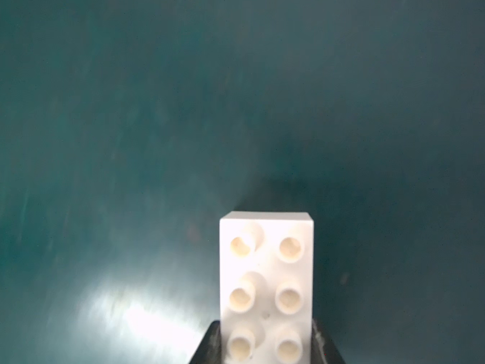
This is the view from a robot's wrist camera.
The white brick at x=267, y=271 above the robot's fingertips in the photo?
yes
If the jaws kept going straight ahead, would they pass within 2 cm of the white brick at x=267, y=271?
no
